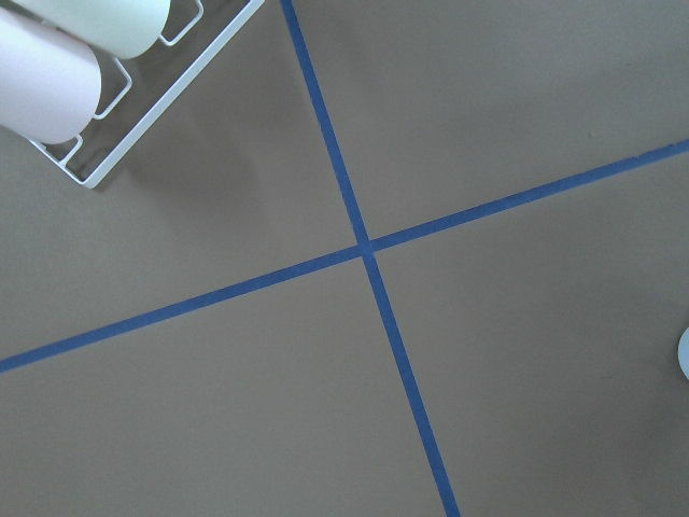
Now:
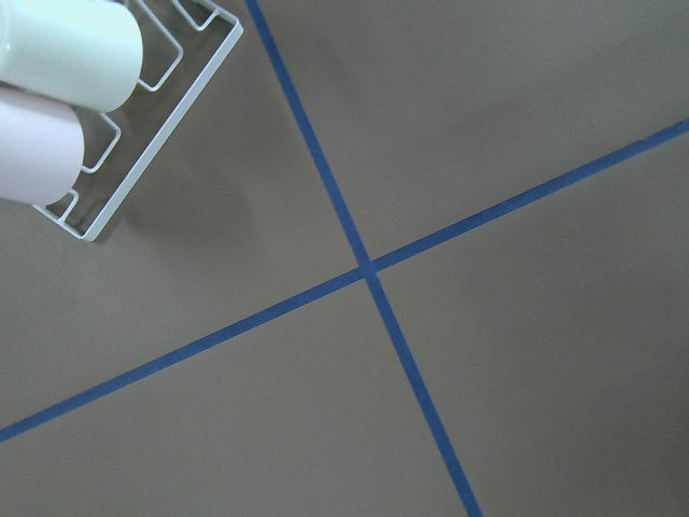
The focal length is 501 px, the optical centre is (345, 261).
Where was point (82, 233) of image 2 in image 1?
[82, 179]
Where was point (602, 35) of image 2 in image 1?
[612, 51]
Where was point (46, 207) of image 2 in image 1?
[47, 147]
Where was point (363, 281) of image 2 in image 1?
[360, 259]
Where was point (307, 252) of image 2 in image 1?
[308, 225]
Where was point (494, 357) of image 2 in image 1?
[477, 344]
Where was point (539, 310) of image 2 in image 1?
[524, 305]
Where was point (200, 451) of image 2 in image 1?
[182, 408]
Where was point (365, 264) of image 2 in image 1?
[364, 243]
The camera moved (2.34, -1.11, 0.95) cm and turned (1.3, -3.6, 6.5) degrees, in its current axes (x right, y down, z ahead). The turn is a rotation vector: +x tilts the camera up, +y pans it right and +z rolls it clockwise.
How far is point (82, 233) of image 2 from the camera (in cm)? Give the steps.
Match in image 1: (82, 179)
Lens distortion: small
With the camera's turn undone = (82, 179) rotated by (-1.3, 3.6, -6.5) degrees = (115, 220)
Parallax in x = 115 − 82 = 33 px
Pixels from centre = 115 − 345 = -230 px
Depth = (focal length × move right − pixels from centre × move ahead) / parallax = (501 × 2.34 − (-230) × 0.95) / 33 = (1172.34 − (-218.5)) / 33 = 1390.84 / 33 = 42.1 cm
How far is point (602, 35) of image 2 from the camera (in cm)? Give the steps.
Match in image 1: (612, 51)
Lens distortion: small
With the camera's turn undone = (612, 51) rotated by (-1.3, 3.6, -6.5) degrees = (625, 26)
Parallax in x = 625 − 602 = 23 px
Pixels from centre = 625 − 345 = 280 px
Depth = (focal length × move right − pixels from centre × move ahead) / parallax = (501 × 2.34 − 280 × 0.95) / 23 = (1172.34 − 266) / 23 = 906.34 / 23 = 39.4 cm
